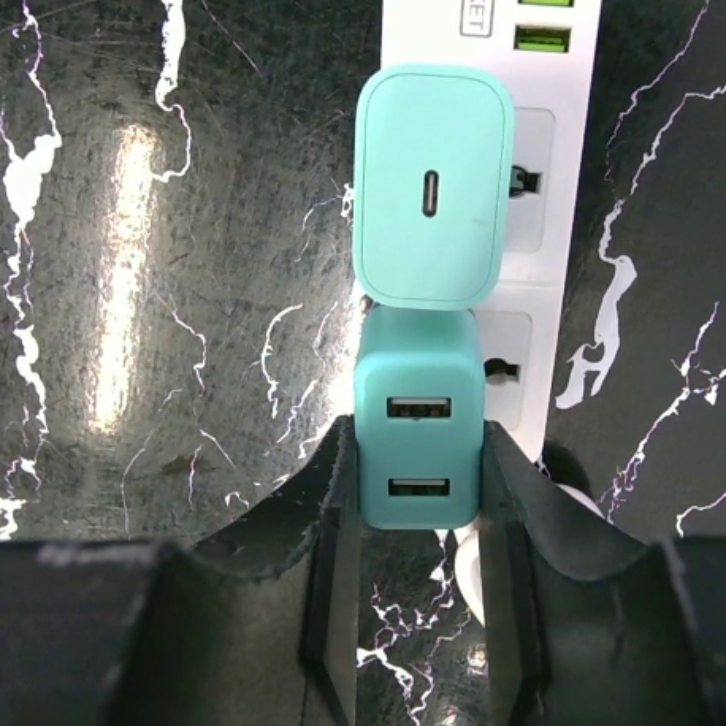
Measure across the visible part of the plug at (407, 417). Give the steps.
Physical size ~ 2.5 cm
Edges: (355, 417), (482, 417)
Size in pixels = 482 - 355 = 127 px
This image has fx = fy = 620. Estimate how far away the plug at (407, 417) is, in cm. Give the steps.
Distance from the camera = focal length * physical size / size in pixels = 620 * 2.5 / 127 = 12.2 cm
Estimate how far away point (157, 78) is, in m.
0.170
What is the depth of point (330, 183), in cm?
17.9
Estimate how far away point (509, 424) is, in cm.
17.2
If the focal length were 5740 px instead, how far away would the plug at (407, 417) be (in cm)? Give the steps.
Distance from the camera = focal length * physical size / size in pixels = 5740 * 2.5 / 127 = 113.0 cm
